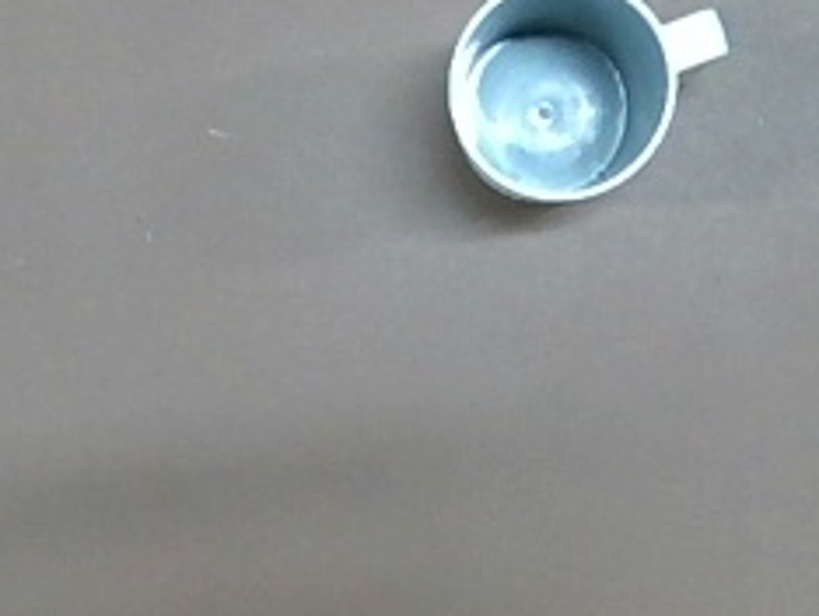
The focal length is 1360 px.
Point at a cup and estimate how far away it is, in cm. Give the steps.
Pixel: (565, 64)
Edges: (477, 11), (660, 140)
Apparent size = sqrt((660 - 477)^2 + (140 - 11)^2) = 224 px
Physical size ≈ 8.8 cm
Distance from the camera = focal length * physical size / apparent size = 1360 * 8.8 / 224 = 53.4 cm
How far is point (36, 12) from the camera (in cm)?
57.9
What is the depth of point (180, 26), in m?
0.579
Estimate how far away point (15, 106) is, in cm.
58.6
